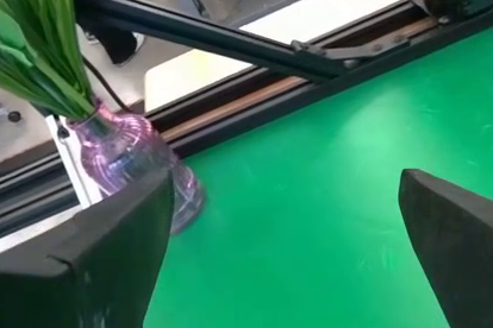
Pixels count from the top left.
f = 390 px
- L/R offset to the pink vase seen at column 124, row 150 from the tips?
- Left 0.105 metres.
- If we only count the gripper's forward direction, how far is the pink vase seen at column 124, row 150 from the fingertips?
- Roughly 0.166 metres.
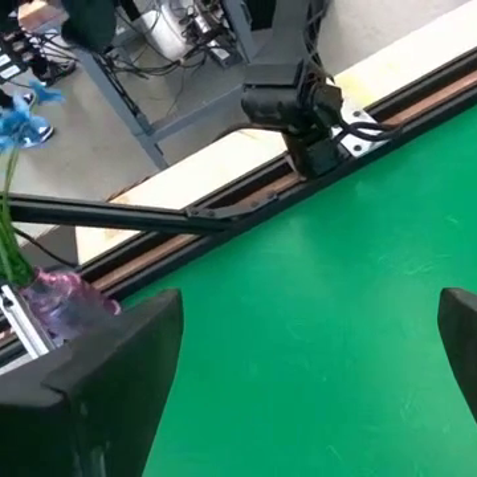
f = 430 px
- L/R offset to the pink vase seen at column 68, row 305 from the tips?
- Left 0.217 metres.
- If we only count the gripper's forward direction, how far is the pink vase seen at column 68, row 305 from the fingertips?
- Roughly 0.286 metres.
